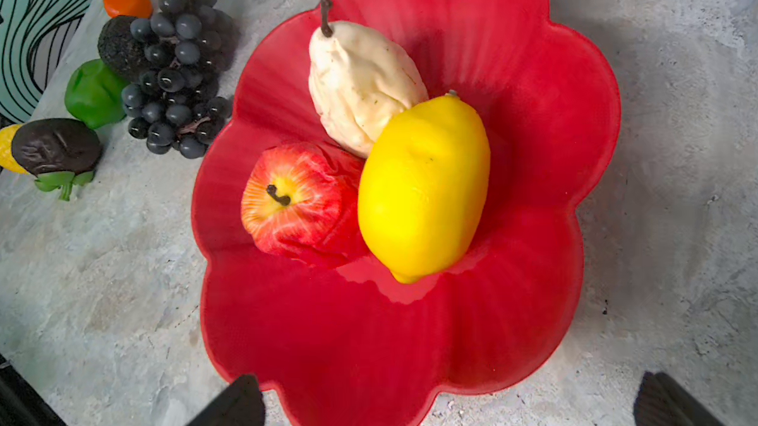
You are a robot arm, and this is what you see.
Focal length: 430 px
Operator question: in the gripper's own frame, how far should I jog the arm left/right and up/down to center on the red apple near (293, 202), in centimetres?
To line the gripper up with the red apple near (293, 202) in its own frame, it should move 7.8 cm left and 3.0 cm down.
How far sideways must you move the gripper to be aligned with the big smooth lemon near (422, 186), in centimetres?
About 1.0 cm left, I think.
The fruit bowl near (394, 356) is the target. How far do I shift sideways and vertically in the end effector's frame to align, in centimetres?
The gripper should go 2.5 cm left and 9.0 cm down.
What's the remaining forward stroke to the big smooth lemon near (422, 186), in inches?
4.3 in more.
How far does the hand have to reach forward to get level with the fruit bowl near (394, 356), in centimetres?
Close to 8.5 cm.
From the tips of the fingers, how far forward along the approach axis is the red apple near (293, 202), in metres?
About 0.123 m along the axis.
